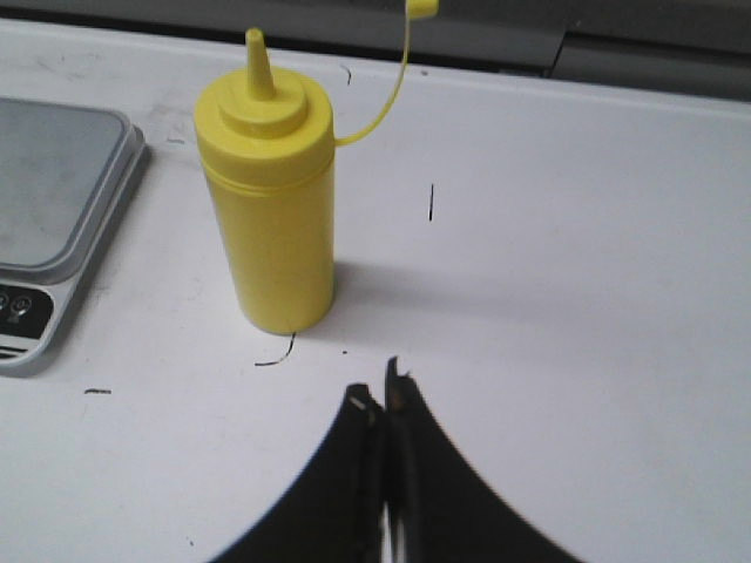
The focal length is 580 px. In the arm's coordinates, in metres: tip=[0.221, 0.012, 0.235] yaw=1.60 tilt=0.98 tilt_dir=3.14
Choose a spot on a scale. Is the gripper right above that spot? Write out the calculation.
Scale: at (72, 161)
Spot straight below the gripper: below the picture
Gap right in the picture ≈ -0.198 m
Gap up in the picture ≈ 0.247 m
Picture right, in the arm's axes = (cos(yaw), sin(yaw)) = (cos(1.60), sin(1.60)) = (-0.029, 1.000)
Picture up, in the arm's axes = (-sin(yaw), cos(yaw)) = (-1.000, -0.029)
Move = gap right × picture right + gap up × picture up = -0.198 × (-0.029, 1.000) + 0.247 × (-1.000, -0.029) = (-0.241, -0.205) m
New position = tip + move = (0.221, 0.012) + (-0.241, -0.205) = (-0.020, -0.193) m
Distance to move = √((-0.241)² + (-0.205)²) = 0.316 m
Lined up (within 0.02 m)? 0.316 ≥ 0.02, so no
